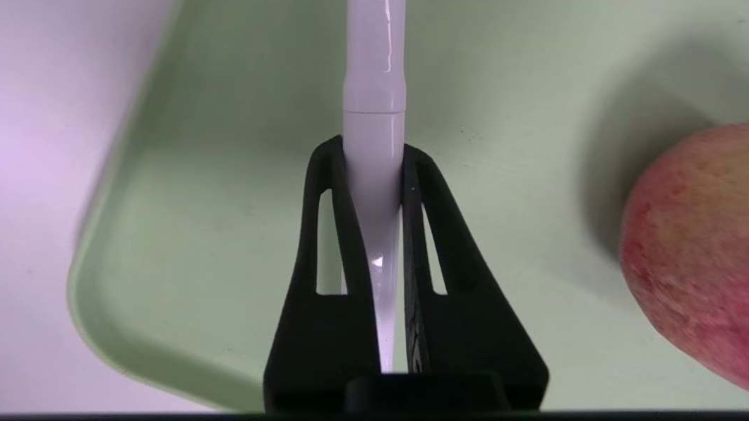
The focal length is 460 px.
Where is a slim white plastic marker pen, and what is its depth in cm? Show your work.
Location: (375, 49)
Edge pixels: (346, 160), (401, 161)
Size in pixels = sqrt((401 - 346)^2 + (161 - 160)^2) = 55 px
Physical size ≈ 1.4 cm
Distance from the camera = focal length * physical size / size in pixels = 460 * 1.4 / 55 = 11.7 cm
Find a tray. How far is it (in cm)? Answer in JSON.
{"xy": [598, 27], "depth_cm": 13.8}
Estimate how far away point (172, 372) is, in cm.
16.4
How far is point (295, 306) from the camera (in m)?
0.083
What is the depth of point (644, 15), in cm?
13.8
